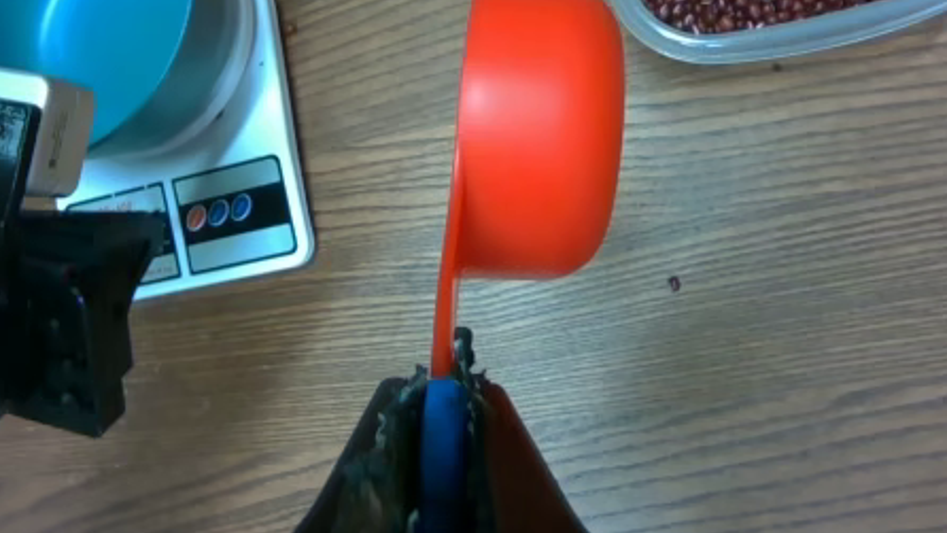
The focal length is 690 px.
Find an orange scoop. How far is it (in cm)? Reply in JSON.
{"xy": [540, 100], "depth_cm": 11.3}
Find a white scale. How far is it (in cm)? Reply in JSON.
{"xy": [219, 179], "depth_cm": 38.7}
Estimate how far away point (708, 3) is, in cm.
31.4
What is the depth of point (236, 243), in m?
0.385
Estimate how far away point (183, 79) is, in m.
0.327
